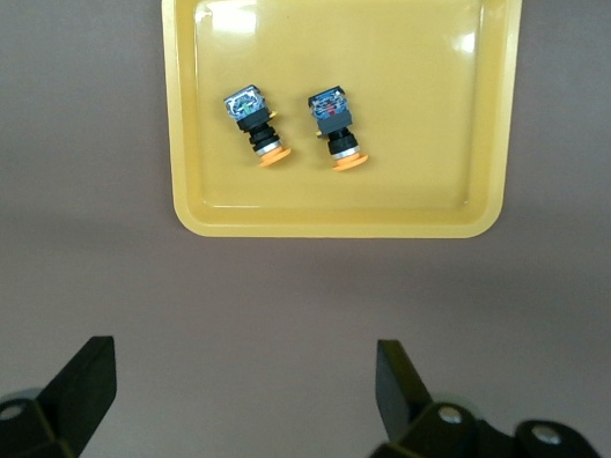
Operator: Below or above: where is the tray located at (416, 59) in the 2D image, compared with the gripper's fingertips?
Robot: above
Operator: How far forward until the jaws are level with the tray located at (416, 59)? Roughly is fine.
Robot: 30 cm
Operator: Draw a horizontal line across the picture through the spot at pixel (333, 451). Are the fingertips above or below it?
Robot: above
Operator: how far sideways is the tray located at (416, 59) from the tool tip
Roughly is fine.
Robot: right 15 cm
